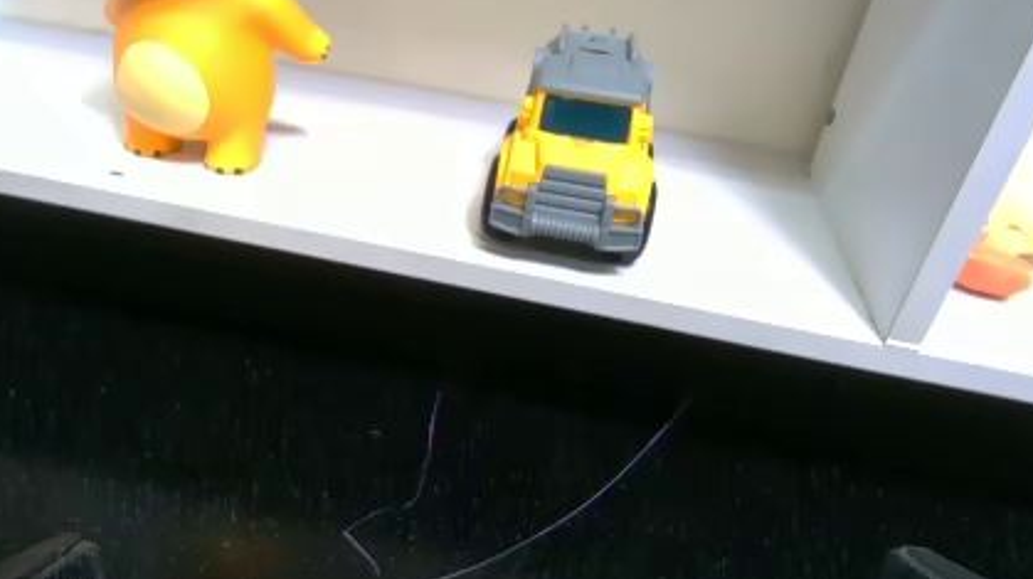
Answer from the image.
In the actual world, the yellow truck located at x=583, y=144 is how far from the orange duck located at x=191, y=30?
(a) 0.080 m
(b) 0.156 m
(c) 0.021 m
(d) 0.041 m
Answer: b
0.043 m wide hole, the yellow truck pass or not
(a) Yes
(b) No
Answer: b
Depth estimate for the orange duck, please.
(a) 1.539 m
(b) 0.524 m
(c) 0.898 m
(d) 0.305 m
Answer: d
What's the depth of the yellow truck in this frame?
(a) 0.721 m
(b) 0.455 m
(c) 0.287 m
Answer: c
